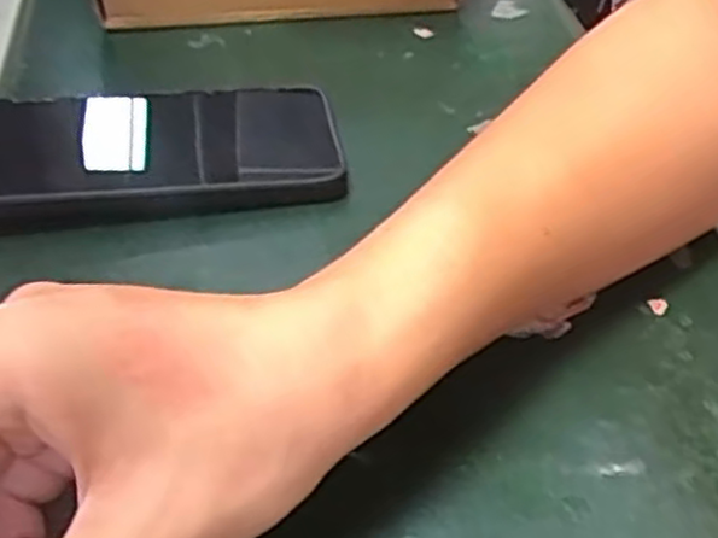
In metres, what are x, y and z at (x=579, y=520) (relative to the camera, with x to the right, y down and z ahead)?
(0.063, 0.072, 0.254)

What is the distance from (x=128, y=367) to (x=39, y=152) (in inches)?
7.81

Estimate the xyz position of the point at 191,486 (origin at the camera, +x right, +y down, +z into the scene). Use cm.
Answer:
(-3.9, 5.1, 20.7)

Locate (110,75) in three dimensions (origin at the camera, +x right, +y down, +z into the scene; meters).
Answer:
(-0.124, -0.097, 0.447)

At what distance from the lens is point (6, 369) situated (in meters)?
0.191

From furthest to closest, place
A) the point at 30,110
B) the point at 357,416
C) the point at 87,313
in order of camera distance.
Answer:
the point at 30,110
the point at 357,416
the point at 87,313

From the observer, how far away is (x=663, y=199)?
0.307 meters

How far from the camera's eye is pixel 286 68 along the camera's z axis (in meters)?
0.458

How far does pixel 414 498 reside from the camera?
0.853 ft

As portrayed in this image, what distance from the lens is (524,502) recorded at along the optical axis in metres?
0.259

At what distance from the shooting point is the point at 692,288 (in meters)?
0.328

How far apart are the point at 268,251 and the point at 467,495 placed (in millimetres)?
140

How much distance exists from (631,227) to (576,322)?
0.040m

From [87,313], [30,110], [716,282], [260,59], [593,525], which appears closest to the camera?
[87,313]

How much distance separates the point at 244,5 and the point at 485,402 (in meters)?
0.274

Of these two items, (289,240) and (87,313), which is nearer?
(87,313)

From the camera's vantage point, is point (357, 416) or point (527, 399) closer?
point (357, 416)

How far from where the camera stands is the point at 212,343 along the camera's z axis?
0.699 feet

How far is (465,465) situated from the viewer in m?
0.269

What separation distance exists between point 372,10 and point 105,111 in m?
0.172

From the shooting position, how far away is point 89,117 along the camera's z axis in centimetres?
38.1

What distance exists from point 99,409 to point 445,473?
112 mm
